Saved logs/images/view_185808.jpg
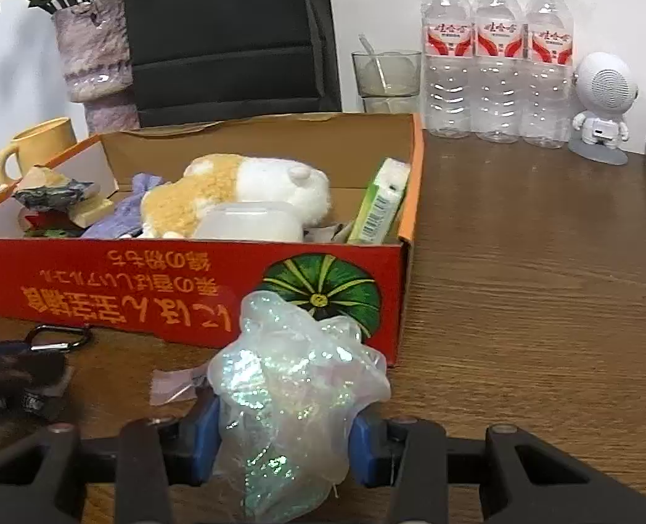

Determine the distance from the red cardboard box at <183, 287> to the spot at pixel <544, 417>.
Somewhere around 0.186 m.
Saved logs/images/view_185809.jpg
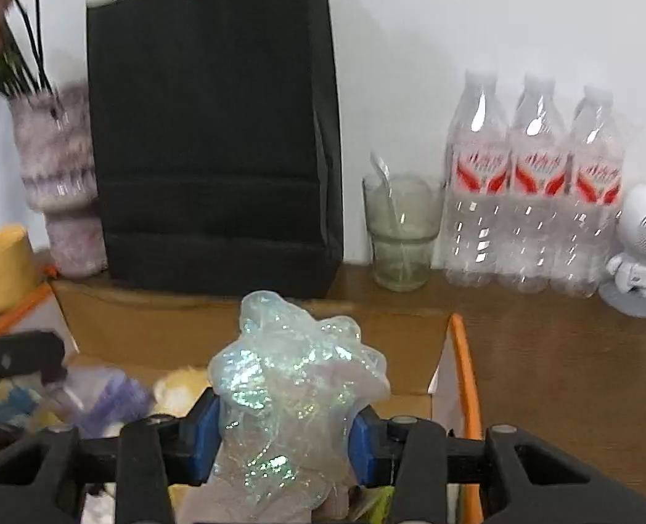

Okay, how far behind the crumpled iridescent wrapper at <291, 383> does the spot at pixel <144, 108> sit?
Looks like 0.297 m.
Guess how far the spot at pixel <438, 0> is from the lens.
0.415 m, roughly.
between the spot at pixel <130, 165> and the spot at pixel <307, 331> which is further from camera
The spot at pixel <130, 165> is the farther one.
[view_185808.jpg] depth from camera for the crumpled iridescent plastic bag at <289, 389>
The depth is 0.120 m.
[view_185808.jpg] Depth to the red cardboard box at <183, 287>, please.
About 0.220 m.
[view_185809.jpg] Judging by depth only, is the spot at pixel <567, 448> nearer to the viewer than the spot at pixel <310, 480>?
No.
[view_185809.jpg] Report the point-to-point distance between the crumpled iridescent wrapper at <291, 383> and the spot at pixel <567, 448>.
Roughly 0.248 m in a straight line.
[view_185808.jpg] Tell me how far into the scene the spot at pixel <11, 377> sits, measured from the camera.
Roughly 0.148 m.
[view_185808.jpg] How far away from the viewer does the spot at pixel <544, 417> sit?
About 0.188 m.
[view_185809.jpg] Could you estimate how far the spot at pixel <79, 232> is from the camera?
Depth: 0.513 m.
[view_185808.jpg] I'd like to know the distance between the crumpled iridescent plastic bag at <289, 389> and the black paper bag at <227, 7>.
Best guess: 0.497 m.
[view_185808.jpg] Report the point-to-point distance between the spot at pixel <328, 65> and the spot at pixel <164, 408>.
Estimated: 0.472 m.
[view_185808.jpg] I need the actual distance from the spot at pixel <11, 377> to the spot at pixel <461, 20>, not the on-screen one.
Looks like 0.546 m.
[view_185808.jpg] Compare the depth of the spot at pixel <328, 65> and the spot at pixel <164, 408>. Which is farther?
I'd go with the spot at pixel <328, 65>.
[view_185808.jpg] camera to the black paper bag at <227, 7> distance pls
Around 0.473 m.
